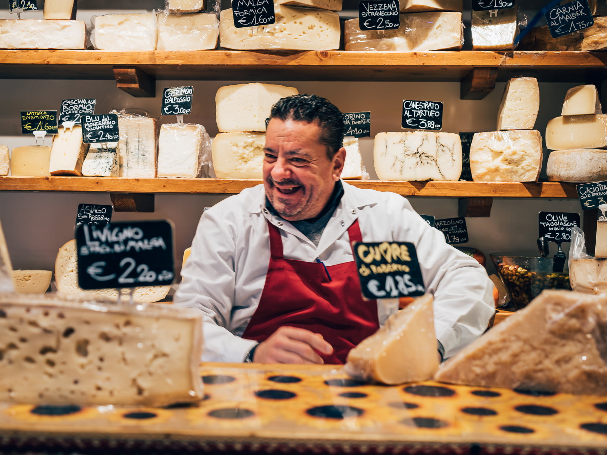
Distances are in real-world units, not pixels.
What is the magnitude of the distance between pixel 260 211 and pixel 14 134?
5.88 ft

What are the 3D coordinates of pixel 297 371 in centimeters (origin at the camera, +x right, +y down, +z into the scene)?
(-1, 29, 93)

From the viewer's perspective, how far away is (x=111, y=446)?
0.64 m

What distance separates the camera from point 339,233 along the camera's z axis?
1.83m

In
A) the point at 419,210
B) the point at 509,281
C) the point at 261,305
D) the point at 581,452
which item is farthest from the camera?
the point at 419,210

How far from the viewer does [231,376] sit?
89 cm

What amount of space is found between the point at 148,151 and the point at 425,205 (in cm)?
155

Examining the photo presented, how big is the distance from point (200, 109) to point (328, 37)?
86 centimetres

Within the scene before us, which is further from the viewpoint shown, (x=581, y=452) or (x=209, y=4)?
(x=209, y=4)

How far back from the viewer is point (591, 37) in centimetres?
223

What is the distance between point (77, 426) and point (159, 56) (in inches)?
79.0

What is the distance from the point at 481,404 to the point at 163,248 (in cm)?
62

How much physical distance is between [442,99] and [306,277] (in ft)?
4.91

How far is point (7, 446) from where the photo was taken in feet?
2.12

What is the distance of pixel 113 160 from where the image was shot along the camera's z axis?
2.37m

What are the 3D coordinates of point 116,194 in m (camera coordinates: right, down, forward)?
(-0.96, -0.17, 2.41)

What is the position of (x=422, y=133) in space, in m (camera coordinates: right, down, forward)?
(0.58, -0.46, 2.30)

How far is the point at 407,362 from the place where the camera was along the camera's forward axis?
0.88m

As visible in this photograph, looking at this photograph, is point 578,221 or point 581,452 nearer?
point 581,452

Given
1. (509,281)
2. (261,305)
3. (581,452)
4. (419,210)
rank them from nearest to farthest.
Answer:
(581,452), (261,305), (509,281), (419,210)

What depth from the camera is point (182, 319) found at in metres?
0.77

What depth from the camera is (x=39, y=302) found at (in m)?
0.76

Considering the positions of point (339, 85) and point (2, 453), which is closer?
point (2, 453)
